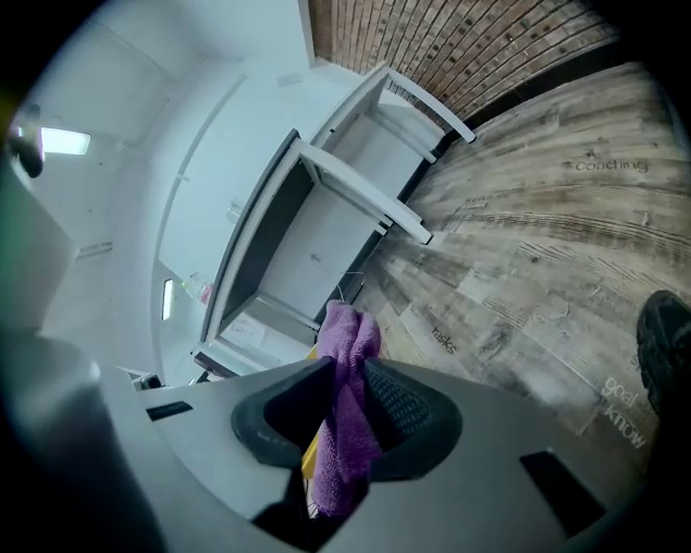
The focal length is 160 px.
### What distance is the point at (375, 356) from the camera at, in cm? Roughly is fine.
~11 cm.

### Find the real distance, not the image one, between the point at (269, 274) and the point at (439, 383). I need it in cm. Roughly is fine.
~156 cm.

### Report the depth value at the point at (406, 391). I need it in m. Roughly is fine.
~0.07 m.

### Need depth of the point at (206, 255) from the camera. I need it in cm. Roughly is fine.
~132 cm.

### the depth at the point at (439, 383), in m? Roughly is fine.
~0.06 m.

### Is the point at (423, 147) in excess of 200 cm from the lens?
No.

